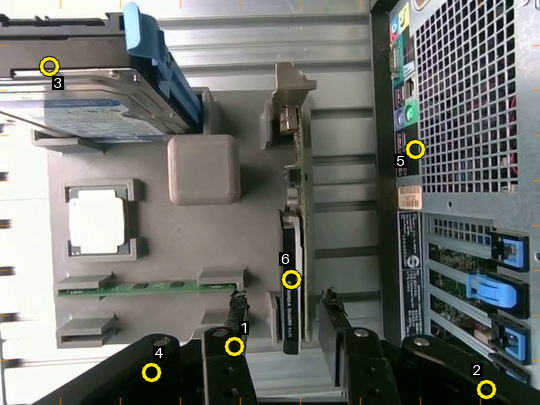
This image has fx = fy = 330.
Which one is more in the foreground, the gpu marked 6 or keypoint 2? keypoint 2
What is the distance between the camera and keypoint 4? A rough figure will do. roughly 9 cm
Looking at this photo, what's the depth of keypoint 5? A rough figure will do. roughly 24 cm
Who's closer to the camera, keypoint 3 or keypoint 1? keypoint 1
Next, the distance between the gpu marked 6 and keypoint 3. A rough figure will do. roughly 16 cm
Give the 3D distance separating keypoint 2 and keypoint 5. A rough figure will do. roughly 19 cm
